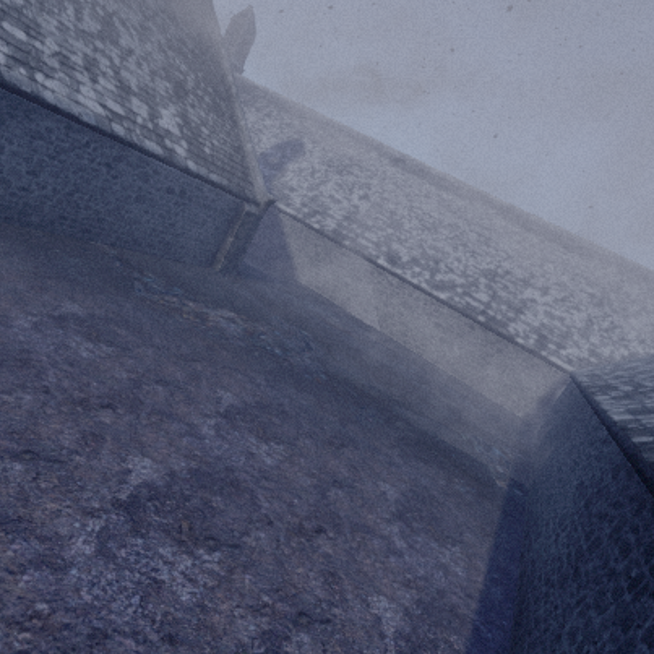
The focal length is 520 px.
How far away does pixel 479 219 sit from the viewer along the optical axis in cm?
3071

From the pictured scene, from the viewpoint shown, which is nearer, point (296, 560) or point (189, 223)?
point (296, 560)

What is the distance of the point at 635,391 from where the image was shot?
12.5 meters

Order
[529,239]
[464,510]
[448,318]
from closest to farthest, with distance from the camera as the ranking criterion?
[464,510], [448,318], [529,239]

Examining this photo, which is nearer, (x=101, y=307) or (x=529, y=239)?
(x=101, y=307)

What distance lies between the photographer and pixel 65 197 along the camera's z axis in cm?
1309

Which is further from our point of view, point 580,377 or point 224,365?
point 580,377

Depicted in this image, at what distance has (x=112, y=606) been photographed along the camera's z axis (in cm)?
396

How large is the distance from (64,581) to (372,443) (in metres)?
7.62

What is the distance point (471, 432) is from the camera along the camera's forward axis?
16573mm

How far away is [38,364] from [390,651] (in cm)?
578

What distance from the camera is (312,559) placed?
6.00 m

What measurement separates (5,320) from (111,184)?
7.50 m

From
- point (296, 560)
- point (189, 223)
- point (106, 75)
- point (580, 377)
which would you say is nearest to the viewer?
point (296, 560)

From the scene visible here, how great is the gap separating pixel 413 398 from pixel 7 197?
12404 mm

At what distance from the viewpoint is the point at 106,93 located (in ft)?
44.2

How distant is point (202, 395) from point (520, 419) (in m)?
19.0

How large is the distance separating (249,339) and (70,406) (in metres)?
7.14

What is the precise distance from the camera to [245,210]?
1930cm

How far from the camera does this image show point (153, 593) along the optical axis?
4.30 metres

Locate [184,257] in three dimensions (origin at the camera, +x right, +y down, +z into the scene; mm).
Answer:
(-4999, -2330, 18127)

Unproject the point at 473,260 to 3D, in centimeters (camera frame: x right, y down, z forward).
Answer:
(748, -326, 2821)

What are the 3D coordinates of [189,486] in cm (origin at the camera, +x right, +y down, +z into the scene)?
(-170, 197, 609)
